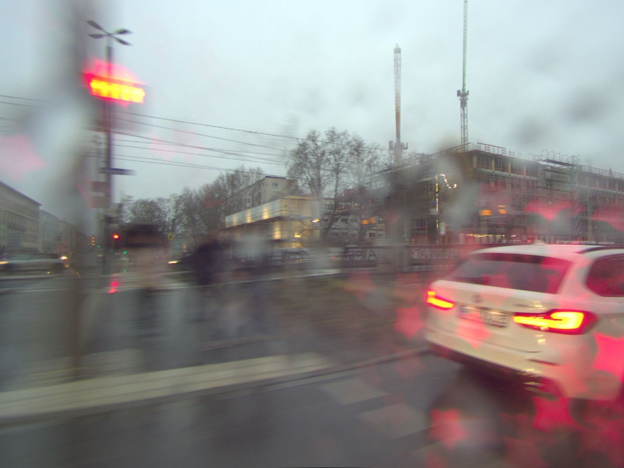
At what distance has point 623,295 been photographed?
125 inches

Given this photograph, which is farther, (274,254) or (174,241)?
(174,241)

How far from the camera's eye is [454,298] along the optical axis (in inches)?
111

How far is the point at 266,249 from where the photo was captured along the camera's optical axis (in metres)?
5.95

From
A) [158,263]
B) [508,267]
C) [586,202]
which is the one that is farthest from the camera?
[586,202]

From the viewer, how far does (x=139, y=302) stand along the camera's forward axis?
6139 millimetres

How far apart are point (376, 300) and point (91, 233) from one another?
7859 cm

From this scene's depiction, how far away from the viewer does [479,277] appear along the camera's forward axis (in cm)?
309

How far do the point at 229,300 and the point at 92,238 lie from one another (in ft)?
263

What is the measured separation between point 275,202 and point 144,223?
1842 inches

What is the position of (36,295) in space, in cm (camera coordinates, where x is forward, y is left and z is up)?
(1031, 715, -154)

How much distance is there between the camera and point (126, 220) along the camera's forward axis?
20.2ft

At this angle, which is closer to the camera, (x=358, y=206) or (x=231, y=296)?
(x=231, y=296)

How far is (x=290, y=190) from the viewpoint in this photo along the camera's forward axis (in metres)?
12.8

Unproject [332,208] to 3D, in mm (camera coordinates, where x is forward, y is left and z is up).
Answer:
(68574, -3726, 4428)

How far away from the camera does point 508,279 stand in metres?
2.83

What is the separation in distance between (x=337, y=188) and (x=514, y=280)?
61836 mm

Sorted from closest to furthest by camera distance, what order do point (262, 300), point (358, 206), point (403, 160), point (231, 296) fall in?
point (231, 296) → point (262, 300) → point (403, 160) → point (358, 206)

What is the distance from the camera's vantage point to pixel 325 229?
69.3m

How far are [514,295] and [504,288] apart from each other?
0.10 metres

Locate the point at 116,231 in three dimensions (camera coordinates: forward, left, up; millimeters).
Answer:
(6164, 3058, 40)

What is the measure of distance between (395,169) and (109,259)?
57.1m

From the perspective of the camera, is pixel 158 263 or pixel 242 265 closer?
pixel 242 265
